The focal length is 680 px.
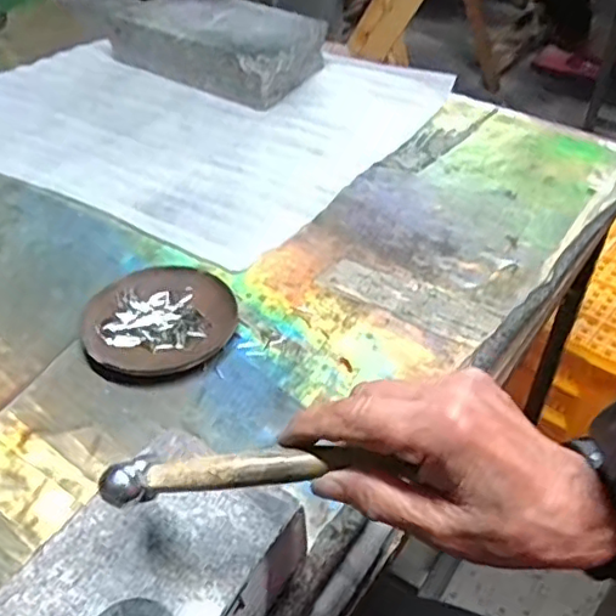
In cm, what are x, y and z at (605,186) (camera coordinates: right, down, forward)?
(30.5, -12.3, 69.1)

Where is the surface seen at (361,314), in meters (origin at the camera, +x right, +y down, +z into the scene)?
(0.043, 0.006, 0.545)

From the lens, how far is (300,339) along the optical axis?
0.526 m

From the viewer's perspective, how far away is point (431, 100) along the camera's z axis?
2.798 ft

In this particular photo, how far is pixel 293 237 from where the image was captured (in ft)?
2.062

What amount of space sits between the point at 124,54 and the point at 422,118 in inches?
14.93

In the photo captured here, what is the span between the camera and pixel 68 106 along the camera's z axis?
81.5cm

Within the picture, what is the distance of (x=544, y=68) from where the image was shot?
7.581ft

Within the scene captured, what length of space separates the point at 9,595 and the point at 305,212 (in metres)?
0.425

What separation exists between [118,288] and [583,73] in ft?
7.241

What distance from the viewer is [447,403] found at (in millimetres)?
253

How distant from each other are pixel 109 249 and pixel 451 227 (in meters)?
0.312

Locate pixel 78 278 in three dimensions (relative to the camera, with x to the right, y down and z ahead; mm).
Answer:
(-194, -23, 587)

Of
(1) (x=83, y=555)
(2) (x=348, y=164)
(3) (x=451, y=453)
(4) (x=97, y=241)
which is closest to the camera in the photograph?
(3) (x=451, y=453)

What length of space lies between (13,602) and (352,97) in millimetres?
668

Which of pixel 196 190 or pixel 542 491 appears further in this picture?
pixel 196 190

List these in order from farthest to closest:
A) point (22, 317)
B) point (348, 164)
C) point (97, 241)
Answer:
1. point (348, 164)
2. point (97, 241)
3. point (22, 317)

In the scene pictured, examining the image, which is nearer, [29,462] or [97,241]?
[29,462]

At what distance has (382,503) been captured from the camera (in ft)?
0.871

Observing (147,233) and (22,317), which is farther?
(147,233)

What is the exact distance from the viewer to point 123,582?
31.5 cm

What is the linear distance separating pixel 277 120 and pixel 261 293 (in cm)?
31.2

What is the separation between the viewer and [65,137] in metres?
0.765
